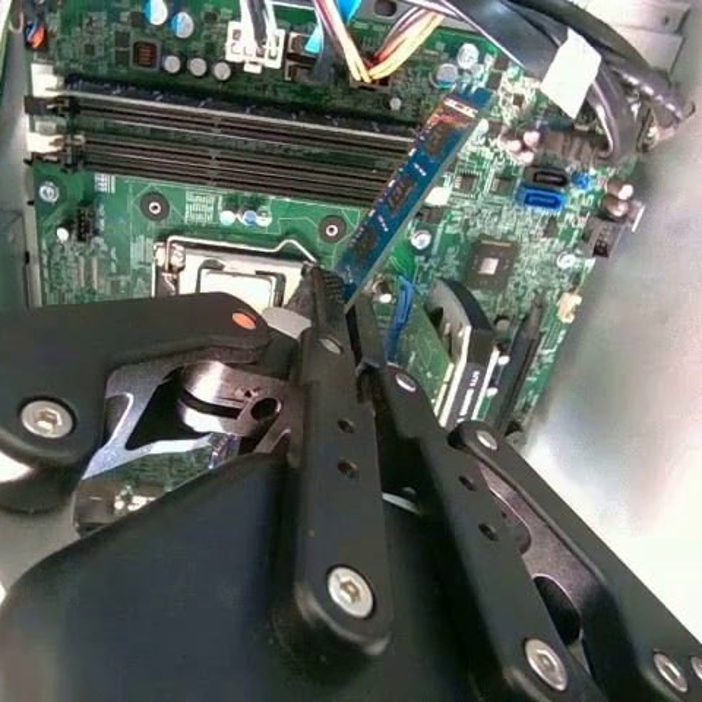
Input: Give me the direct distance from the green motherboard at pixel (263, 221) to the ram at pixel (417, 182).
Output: around 0.10 metres
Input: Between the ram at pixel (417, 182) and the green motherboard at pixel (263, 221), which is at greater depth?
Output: the green motherboard
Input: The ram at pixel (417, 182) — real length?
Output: around 0.06 metres
